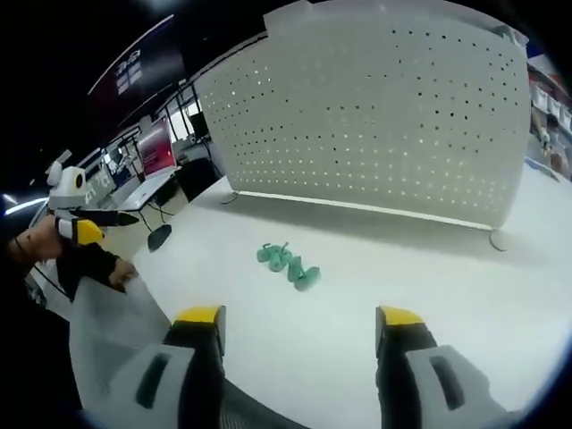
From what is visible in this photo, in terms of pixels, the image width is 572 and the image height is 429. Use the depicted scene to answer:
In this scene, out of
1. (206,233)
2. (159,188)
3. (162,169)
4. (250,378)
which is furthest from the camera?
(162,169)

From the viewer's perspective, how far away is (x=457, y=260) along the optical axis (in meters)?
0.221

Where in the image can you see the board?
(376, 116)

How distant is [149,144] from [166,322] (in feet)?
2.636

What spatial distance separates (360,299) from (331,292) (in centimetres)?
4.3

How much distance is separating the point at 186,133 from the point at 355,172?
6.105 meters

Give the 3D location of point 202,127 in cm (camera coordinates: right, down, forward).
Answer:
(-149.0, -143.9, 242.9)

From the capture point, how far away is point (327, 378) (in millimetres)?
155

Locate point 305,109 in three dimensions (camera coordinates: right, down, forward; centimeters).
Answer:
(1.3, -19.6, 29.7)

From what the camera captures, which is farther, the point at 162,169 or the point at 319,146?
the point at 162,169

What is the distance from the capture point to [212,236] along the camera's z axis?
0.417 meters

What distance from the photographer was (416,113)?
0.210m

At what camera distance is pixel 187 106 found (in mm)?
4236

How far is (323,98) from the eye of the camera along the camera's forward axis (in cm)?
27.0

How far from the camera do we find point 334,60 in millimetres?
214

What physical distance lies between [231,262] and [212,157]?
8.264ft

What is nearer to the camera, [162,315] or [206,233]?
[162,315]

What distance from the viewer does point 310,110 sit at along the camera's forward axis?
0.966ft
